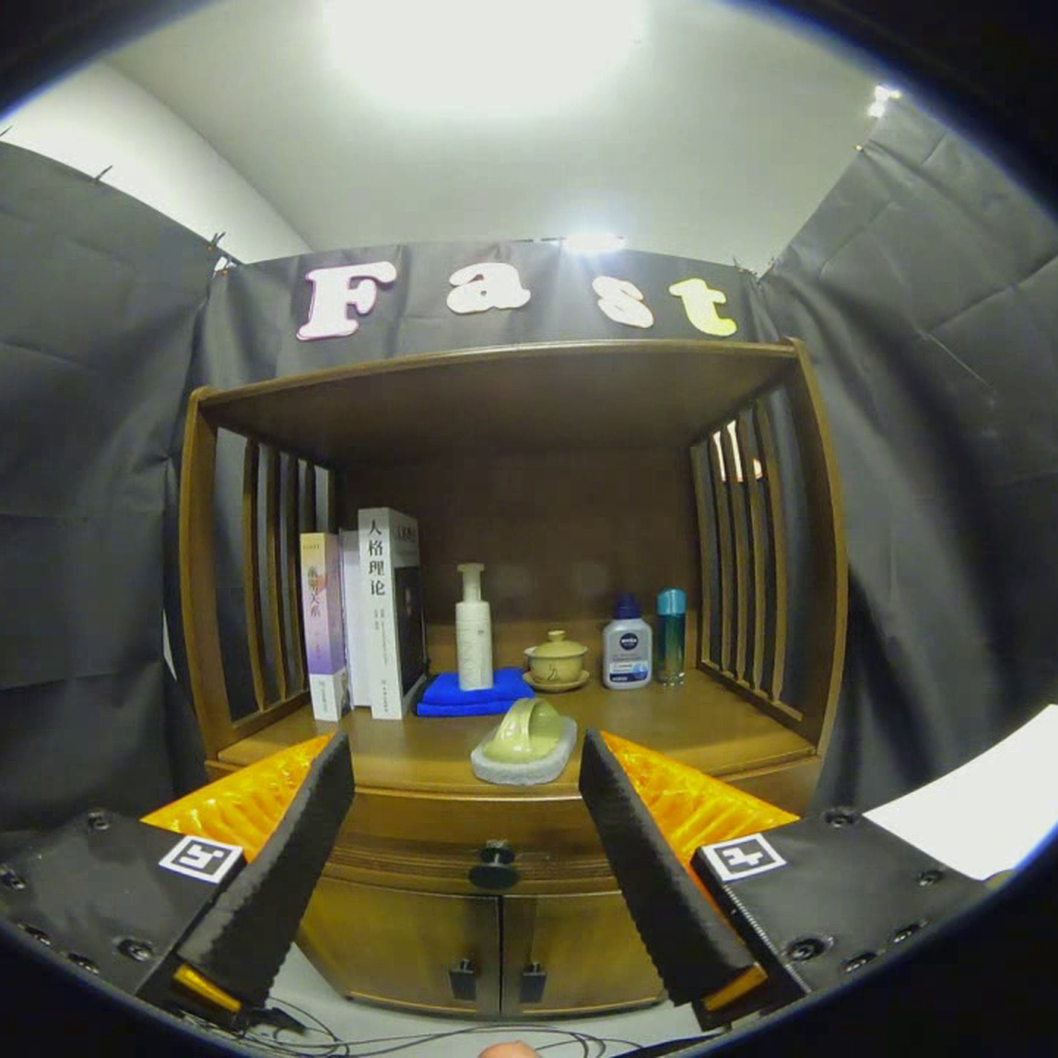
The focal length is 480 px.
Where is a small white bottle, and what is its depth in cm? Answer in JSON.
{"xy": [473, 612], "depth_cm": 58.5}
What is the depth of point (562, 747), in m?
0.35
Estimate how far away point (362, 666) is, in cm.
53.6
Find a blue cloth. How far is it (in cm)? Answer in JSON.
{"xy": [447, 703], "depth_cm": 51.5}
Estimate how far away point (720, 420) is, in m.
0.52
